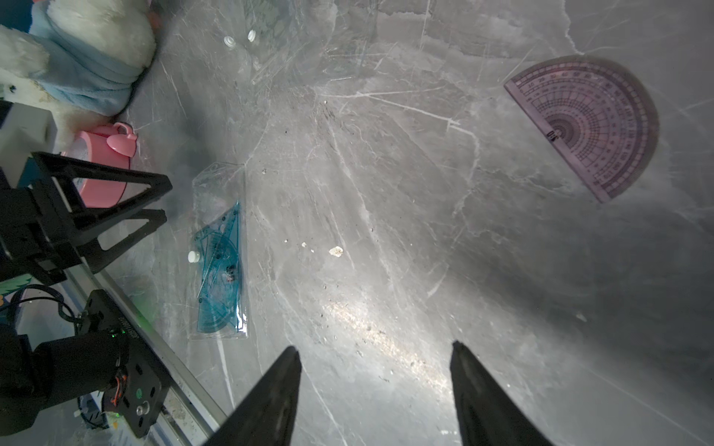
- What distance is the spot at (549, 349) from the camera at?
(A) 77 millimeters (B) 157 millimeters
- (B)
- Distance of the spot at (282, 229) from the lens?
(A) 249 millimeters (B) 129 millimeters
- (A)
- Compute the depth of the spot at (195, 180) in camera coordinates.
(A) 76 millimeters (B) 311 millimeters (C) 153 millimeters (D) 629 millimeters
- (B)
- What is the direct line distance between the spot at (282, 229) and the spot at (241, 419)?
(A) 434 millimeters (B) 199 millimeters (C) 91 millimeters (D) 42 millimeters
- (B)
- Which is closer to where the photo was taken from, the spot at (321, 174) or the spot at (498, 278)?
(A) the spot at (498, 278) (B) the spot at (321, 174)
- (A)
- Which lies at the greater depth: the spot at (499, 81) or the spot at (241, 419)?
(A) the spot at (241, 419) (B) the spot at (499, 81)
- (B)
